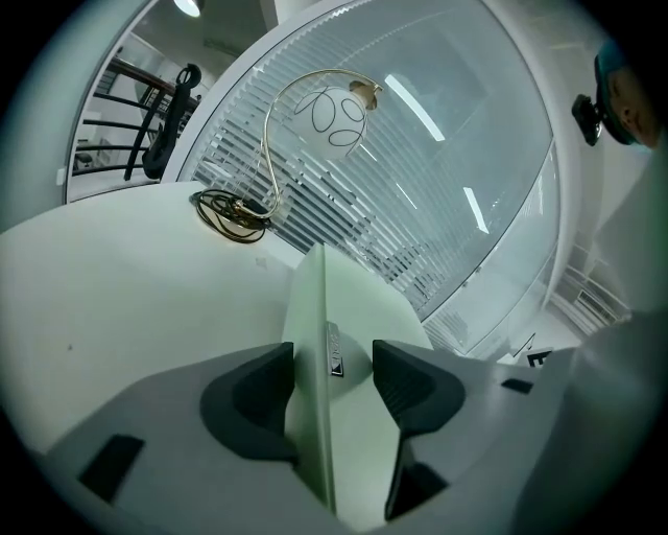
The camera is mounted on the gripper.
How far into the scene is the spot at pixel column 394, row 395, counting from the camera, in meters? Answer: 0.066 metres
Distance of the small dark label at column 335, row 351 from the lens, in meters? Answer: 0.085 metres
Range to the spot at pixel column 285, row 185, in meters? Answer: 0.355 metres
